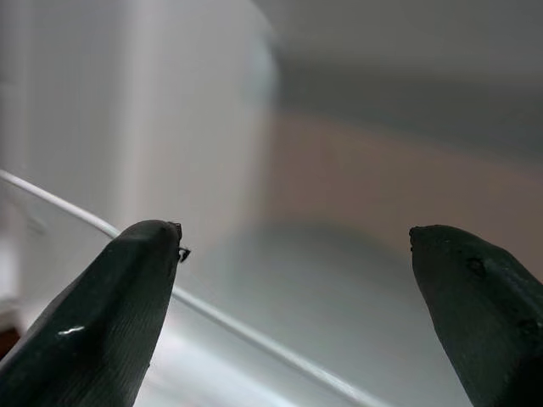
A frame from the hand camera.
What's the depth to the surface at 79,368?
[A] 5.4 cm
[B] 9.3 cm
[A]
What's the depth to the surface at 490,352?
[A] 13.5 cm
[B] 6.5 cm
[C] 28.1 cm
[B]
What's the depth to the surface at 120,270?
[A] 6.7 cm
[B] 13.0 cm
[A]
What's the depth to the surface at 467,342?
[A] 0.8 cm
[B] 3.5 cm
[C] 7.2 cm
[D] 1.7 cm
[C]
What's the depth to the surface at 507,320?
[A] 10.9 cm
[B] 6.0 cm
[B]
